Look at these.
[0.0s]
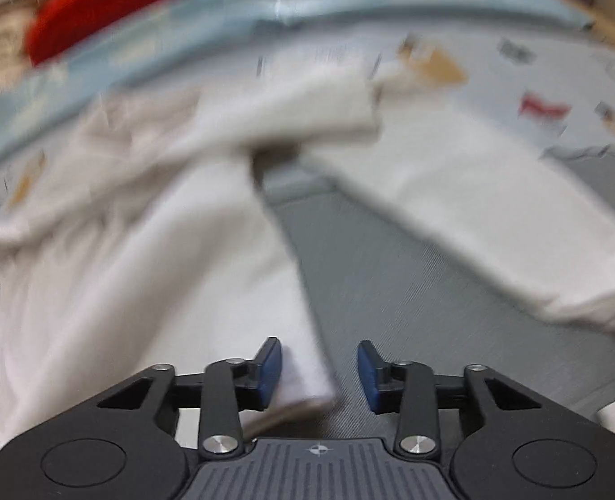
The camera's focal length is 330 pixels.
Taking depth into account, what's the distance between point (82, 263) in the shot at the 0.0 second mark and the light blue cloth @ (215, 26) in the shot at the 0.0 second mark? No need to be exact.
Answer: 19 inches.
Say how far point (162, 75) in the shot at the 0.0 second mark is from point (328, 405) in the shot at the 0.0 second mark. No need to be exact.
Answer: 22 inches.
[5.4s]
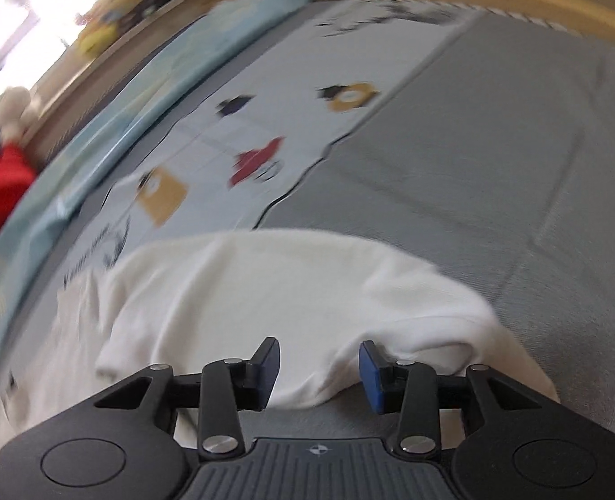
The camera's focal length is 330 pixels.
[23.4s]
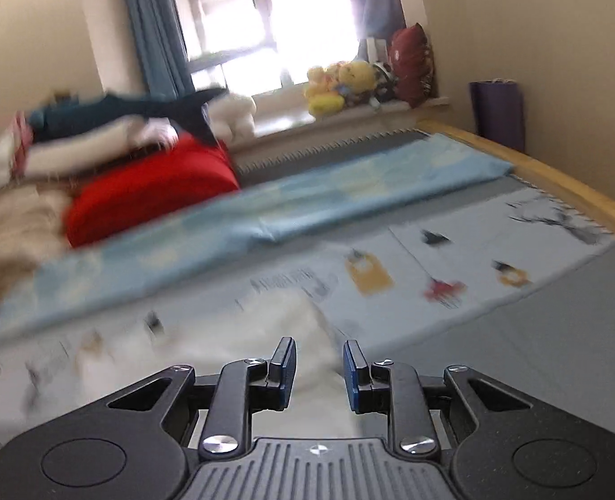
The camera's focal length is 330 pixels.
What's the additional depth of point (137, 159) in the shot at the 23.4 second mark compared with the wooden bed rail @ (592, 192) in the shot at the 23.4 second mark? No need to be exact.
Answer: 15 inches.
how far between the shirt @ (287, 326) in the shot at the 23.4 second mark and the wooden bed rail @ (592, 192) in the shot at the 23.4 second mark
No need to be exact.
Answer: 30 inches.
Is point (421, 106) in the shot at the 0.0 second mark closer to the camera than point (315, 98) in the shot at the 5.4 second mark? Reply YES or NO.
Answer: YES.
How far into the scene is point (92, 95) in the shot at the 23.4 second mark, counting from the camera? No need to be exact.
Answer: 46 inches.
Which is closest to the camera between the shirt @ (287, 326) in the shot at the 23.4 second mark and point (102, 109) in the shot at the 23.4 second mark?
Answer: The shirt @ (287, 326) in the shot at the 23.4 second mark.
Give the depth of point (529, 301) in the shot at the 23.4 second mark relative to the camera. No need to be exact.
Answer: 17 inches.
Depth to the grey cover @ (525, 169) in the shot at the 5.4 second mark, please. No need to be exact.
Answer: 9 inches.
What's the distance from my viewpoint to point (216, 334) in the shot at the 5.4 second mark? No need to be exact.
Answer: 11 inches.
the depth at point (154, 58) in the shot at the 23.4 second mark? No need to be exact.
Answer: 63 inches.
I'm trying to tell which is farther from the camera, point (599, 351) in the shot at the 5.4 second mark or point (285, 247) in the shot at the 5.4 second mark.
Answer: Point (285, 247) in the shot at the 5.4 second mark.
